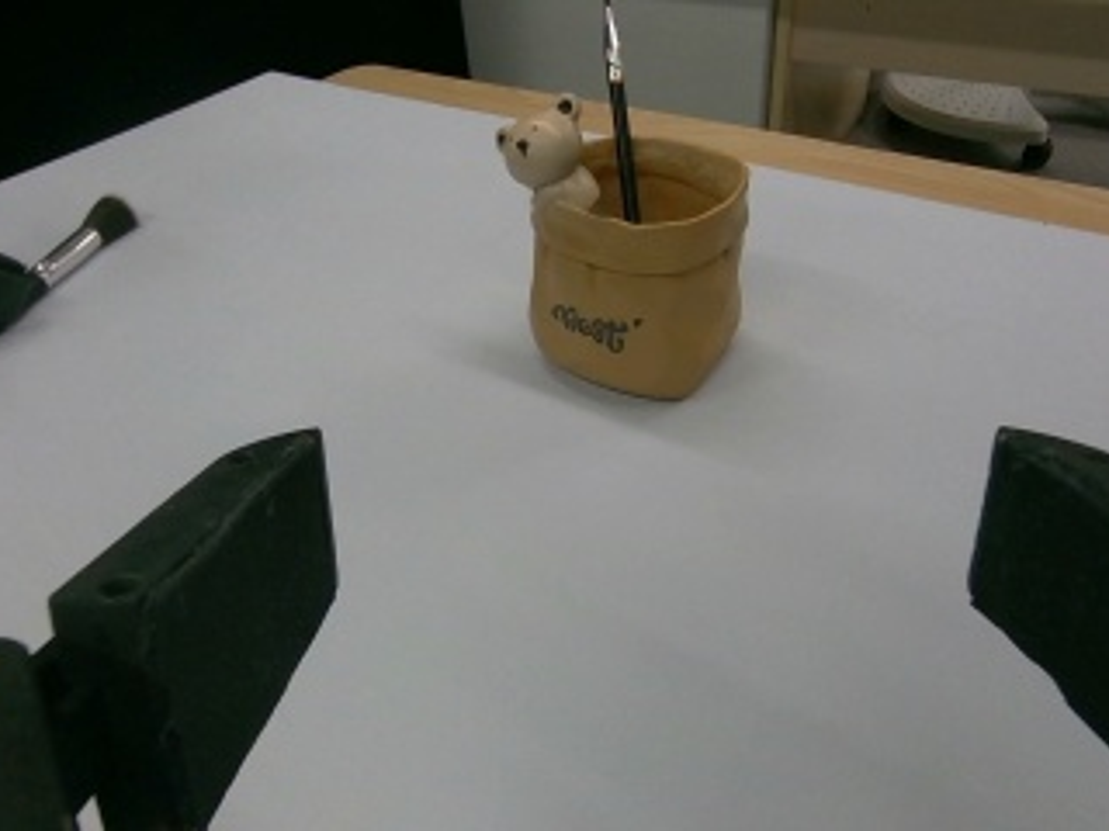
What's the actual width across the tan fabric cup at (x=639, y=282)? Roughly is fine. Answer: That'd be about 3 in.
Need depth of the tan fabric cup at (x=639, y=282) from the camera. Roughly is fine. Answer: The depth is 10 in.
